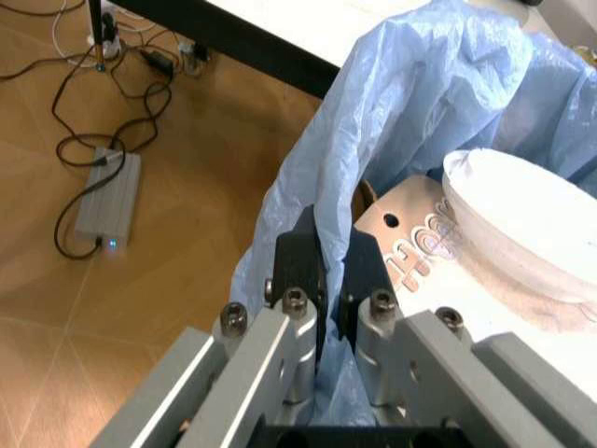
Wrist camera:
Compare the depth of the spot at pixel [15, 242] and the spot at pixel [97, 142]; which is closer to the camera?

The spot at pixel [15, 242].

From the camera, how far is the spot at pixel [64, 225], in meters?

0.875 m.

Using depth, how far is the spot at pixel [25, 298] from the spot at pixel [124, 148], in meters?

0.456 m.

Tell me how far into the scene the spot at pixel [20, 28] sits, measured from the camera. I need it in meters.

1.129 m.

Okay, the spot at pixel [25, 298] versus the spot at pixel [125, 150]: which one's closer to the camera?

The spot at pixel [25, 298].

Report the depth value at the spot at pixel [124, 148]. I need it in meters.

1.058 m.

